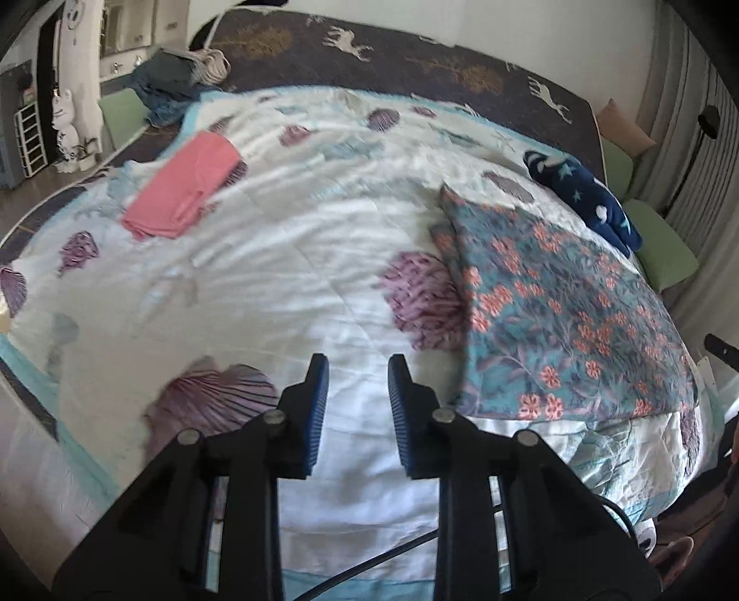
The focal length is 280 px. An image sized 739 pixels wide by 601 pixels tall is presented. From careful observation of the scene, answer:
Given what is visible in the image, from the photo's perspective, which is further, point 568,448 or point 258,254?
point 258,254

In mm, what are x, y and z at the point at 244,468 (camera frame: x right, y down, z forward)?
(-28, 43, 56)

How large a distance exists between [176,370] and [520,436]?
0.208 metres

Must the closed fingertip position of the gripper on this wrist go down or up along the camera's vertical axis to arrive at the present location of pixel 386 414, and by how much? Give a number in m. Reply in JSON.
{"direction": "down", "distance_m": 0.032}

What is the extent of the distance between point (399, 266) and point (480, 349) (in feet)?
0.305

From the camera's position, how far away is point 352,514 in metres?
0.106

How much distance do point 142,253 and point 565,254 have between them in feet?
1.919

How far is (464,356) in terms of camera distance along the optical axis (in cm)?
17.2

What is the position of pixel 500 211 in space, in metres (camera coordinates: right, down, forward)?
(0.188, -0.106, 0.329)

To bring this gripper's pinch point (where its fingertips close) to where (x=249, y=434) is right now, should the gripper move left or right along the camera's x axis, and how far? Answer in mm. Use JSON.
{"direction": "left", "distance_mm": 30}

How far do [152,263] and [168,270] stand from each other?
5.0cm

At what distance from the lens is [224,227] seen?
0.319 meters

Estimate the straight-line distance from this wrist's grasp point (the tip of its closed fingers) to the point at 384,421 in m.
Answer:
0.039

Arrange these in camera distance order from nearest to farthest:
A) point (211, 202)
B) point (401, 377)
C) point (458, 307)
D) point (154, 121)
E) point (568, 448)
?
1. point (401, 377)
2. point (568, 448)
3. point (458, 307)
4. point (211, 202)
5. point (154, 121)

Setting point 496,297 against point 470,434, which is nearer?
point 470,434

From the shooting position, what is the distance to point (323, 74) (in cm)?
86.2

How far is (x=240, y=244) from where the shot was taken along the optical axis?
273mm

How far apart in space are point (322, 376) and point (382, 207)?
22.7 centimetres

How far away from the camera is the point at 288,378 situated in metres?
0.157

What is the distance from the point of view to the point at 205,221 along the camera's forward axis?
36.1cm

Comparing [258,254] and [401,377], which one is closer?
[401,377]

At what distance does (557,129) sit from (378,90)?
800mm

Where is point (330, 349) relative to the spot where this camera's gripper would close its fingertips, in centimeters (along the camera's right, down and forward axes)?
(-1.6, 0.0, 4.0)

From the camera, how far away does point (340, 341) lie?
0.175 m

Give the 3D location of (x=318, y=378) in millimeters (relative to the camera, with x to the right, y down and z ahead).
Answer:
(-14, 32, 102)

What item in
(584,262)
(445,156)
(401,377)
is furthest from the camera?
(445,156)

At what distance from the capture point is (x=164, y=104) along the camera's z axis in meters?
0.665
